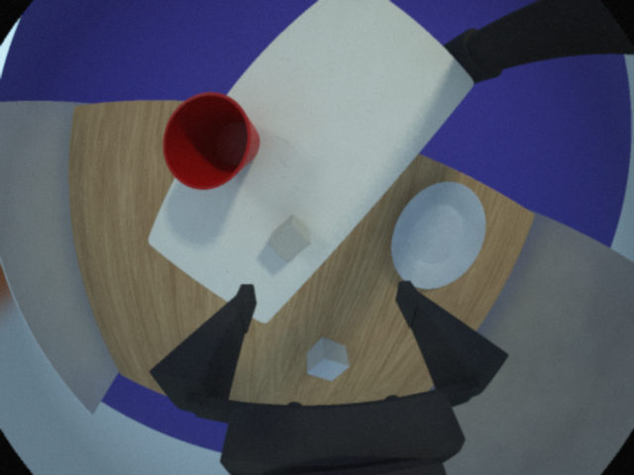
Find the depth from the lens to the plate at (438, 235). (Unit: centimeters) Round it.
33
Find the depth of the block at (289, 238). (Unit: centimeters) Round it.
28
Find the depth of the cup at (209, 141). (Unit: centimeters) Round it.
25
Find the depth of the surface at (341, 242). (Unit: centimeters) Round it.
33
